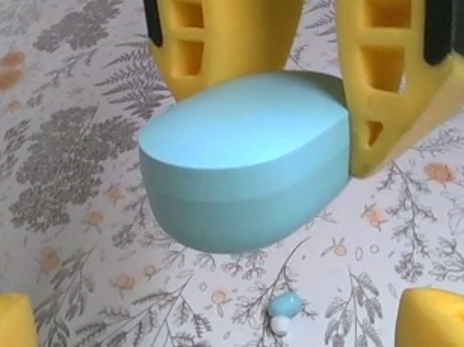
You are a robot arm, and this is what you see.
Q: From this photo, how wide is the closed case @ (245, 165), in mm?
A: 46 millimetres.
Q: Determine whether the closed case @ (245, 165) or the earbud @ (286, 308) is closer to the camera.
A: The closed case.
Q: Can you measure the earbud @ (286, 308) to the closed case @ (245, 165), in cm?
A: 27.7 centimetres.
